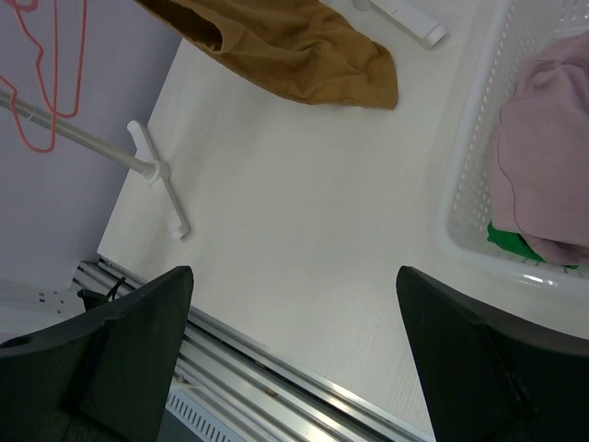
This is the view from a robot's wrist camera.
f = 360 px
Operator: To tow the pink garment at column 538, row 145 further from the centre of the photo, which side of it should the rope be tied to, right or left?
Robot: right
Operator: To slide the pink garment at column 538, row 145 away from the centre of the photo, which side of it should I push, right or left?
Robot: left
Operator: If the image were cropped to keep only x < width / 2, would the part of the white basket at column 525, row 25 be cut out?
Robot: yes
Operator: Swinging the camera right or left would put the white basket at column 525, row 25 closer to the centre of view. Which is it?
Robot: right
